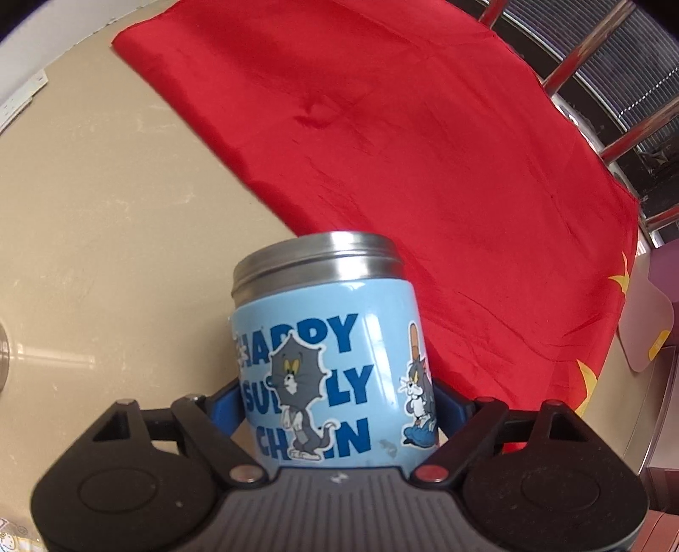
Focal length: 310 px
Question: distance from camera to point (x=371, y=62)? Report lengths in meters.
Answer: Depth: 0.209 m.

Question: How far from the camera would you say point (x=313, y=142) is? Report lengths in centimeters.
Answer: Roughly 20.6 cm.

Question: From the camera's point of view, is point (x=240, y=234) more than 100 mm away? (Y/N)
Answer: Y.

